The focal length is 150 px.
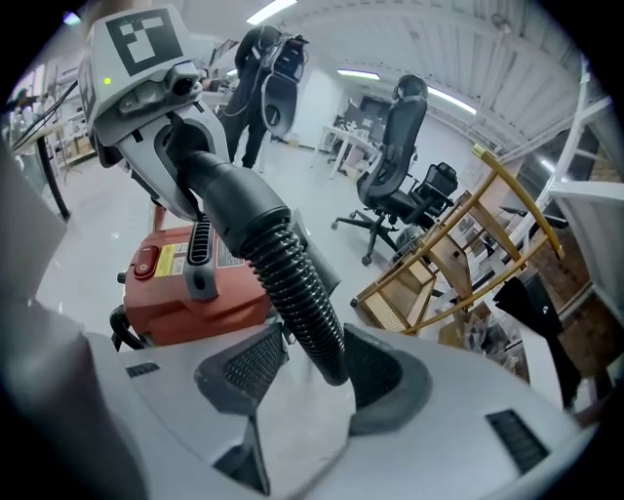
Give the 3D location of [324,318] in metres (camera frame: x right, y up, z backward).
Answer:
(0.009, -0.045, -0.095)

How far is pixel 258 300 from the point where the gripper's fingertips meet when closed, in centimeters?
9.7

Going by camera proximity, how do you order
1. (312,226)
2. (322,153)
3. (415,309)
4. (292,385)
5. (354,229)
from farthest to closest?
(322,153), (354,229), (312,226), (415,309), (292,385)

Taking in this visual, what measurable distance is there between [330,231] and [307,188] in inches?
30.69

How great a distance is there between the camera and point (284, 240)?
8.7 cm

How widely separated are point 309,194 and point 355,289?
113.6 centimetres

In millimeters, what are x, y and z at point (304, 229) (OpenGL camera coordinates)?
(-16, 55, -359)

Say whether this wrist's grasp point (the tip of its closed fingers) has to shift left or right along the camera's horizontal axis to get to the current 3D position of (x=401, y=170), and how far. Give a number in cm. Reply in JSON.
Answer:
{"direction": "right", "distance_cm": 50.8}

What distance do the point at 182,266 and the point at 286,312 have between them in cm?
17.5

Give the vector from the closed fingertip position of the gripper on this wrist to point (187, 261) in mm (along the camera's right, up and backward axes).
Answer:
(-132, 43, -31)

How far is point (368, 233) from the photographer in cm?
133.1

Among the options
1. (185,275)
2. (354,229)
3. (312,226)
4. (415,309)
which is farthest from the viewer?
(354,229)

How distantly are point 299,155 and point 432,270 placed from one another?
10.451ft

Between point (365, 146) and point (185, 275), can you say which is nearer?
point (185, 275)

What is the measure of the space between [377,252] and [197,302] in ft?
4.033

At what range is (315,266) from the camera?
28.9cm

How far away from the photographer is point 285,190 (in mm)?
1425

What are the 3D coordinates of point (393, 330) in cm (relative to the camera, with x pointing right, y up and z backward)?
(38.5, -36.6, -59.2)

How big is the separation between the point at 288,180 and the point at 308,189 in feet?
0.930

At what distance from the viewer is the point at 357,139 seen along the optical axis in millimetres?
1905

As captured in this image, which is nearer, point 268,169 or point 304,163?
point 268,169

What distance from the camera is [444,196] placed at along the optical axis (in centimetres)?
62.5

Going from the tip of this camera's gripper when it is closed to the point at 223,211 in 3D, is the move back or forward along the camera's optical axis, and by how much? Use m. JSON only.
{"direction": "back", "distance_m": 0.023}

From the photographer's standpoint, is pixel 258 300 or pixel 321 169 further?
pixel 321 169

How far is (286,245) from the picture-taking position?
0.281 ft

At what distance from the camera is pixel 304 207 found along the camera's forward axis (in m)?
1.299

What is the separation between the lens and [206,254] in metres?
0.152
